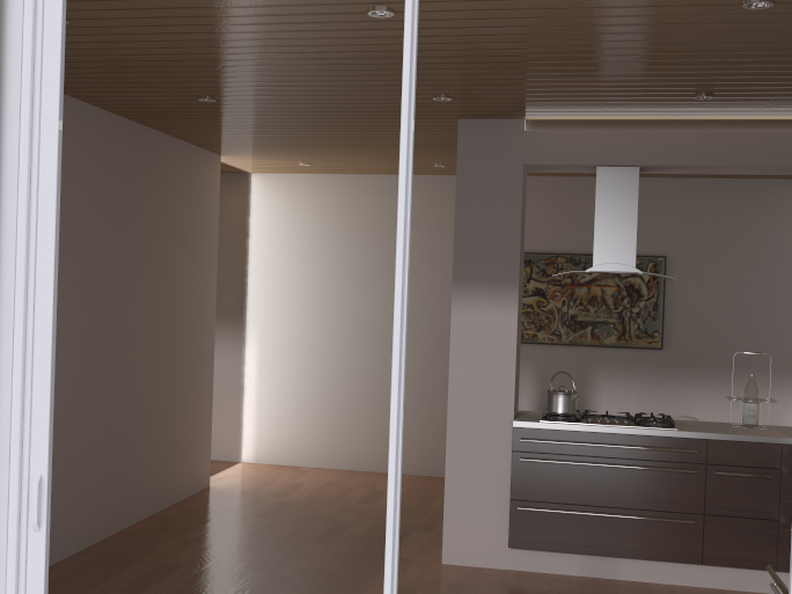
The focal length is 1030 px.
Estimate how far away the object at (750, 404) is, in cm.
615.2
